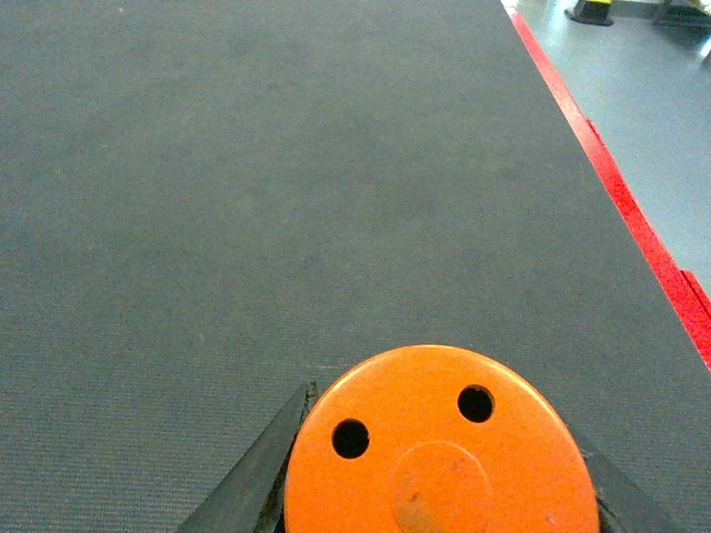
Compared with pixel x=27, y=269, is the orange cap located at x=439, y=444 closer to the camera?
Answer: Yes
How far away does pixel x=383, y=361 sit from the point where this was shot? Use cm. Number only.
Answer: 7.3
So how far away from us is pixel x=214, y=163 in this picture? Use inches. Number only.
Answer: 16.8
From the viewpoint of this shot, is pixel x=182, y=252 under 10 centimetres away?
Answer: No
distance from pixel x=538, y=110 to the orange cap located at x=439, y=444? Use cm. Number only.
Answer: 59.1
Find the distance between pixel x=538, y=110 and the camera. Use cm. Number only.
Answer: 56.4
